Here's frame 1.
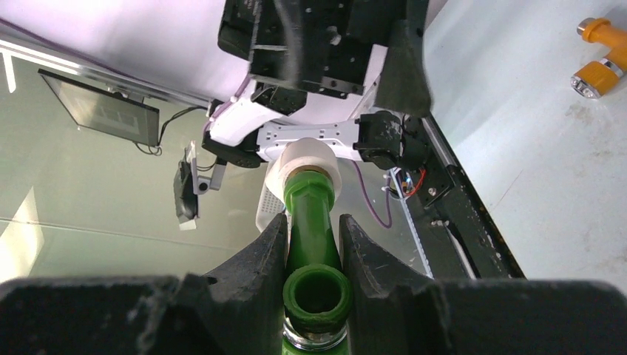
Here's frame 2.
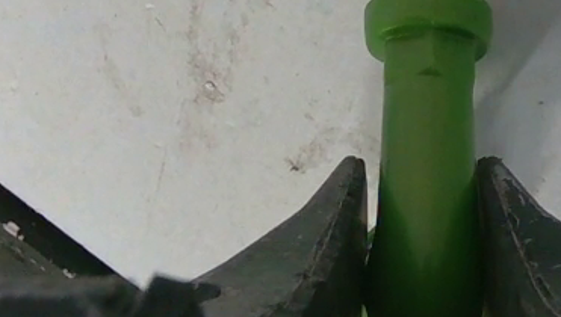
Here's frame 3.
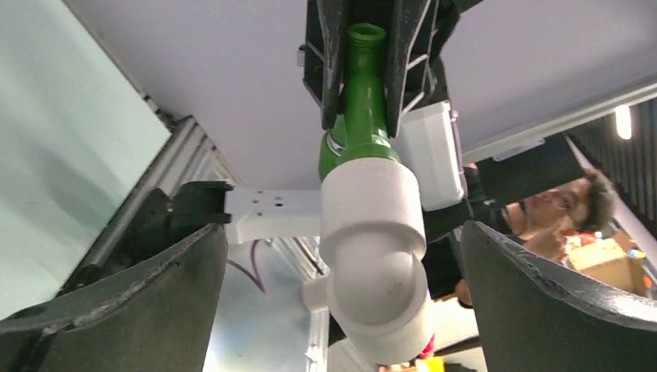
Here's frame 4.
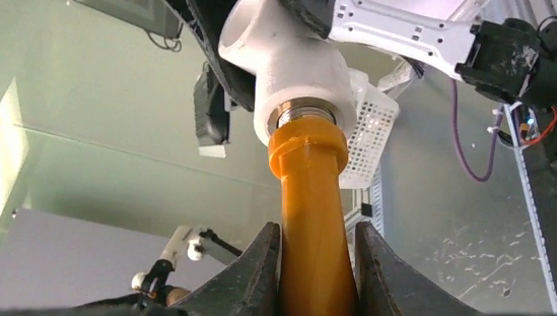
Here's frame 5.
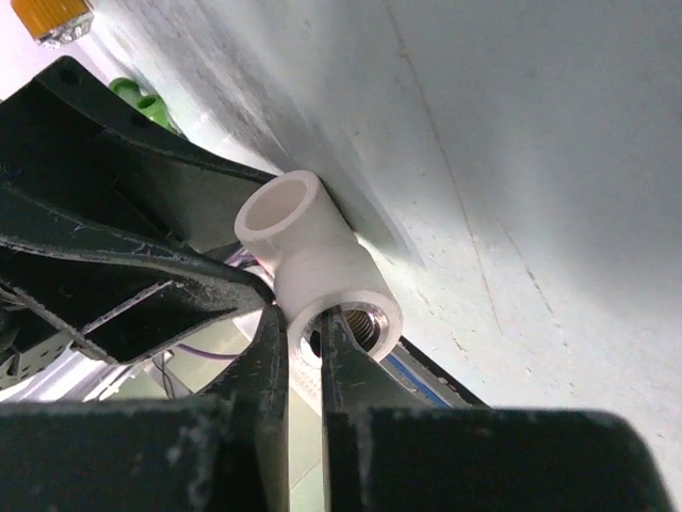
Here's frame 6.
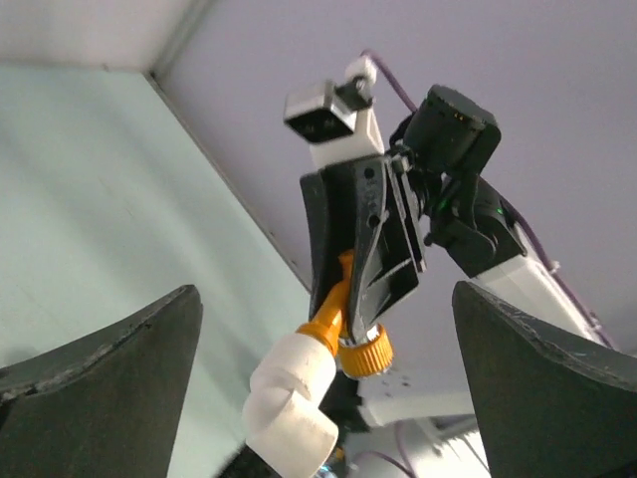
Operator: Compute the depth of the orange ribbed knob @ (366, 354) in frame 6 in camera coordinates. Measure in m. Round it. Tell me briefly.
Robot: The depth is 0.29 m.
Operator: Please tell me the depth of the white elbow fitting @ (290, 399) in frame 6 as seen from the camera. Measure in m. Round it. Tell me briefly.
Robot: 0.20 m or so.
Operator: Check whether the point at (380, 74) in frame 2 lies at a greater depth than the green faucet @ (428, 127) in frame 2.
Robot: Yes
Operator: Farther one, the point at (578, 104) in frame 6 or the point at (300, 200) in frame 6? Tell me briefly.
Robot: Probably the point at (300, 200) in frame 6.
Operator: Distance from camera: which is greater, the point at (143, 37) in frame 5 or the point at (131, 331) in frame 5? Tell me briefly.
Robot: Probably the point at (143, 37) in frame 5.
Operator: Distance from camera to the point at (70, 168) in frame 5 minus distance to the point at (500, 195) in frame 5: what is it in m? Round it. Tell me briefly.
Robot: Depth difference is 0.10 m.
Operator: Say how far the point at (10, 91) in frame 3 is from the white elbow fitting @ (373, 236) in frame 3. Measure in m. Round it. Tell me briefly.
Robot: The distance is about 0.54 m.
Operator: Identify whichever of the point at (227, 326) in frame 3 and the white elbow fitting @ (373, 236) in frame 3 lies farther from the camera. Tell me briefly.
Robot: The farther one is the point at (227, 326) in frame 3.
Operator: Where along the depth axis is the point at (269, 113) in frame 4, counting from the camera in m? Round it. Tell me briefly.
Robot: 0.16 m or so.
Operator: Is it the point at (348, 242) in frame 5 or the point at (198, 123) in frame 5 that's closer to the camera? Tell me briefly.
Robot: That would be the point at (348, 242) in frame 5.
